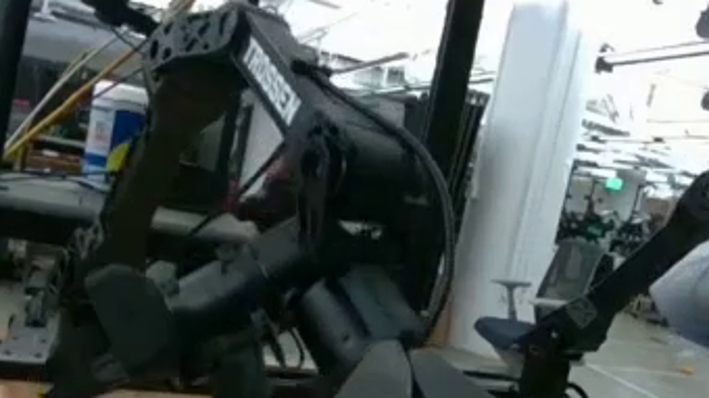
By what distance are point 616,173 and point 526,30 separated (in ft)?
4.778

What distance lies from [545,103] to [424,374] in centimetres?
354.9

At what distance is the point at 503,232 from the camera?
349.7cm

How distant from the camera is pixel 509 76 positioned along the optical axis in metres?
3.553

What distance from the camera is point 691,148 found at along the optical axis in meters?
4.479

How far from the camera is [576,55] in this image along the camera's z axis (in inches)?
137.85

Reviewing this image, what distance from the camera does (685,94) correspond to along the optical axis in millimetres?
4469

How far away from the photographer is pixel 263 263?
1.281 feet

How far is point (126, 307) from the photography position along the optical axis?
399 millimetres

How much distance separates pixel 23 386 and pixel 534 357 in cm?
60.6

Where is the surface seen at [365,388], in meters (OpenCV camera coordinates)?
(0.001, 0.024, 0.085)

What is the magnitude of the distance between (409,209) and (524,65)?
3331 mm

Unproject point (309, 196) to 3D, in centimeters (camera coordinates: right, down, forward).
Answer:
(-2.4, -0.1, 36.7)

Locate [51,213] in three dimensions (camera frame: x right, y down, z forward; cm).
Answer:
(-41.9, 2.1, 93.1)

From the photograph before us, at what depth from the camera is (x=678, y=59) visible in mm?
4427

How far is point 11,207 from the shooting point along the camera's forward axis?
0.934 meters
